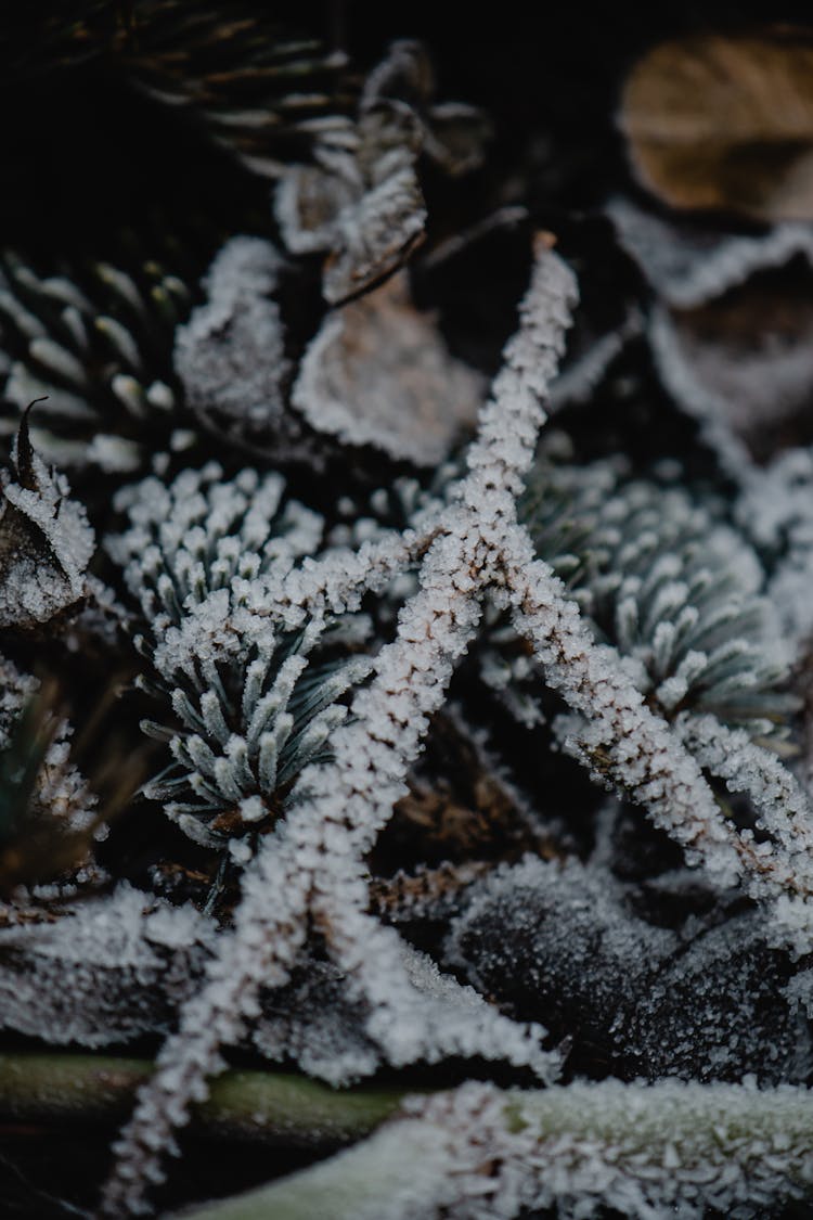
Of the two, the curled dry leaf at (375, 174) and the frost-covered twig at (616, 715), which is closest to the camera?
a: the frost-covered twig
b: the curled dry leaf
a
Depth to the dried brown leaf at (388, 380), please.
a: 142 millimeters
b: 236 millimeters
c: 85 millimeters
b
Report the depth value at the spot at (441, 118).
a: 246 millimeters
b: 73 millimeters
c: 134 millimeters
a
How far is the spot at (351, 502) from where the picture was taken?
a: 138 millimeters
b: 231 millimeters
b
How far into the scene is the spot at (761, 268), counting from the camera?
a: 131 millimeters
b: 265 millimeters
b
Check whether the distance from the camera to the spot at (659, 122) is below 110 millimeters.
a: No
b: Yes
a
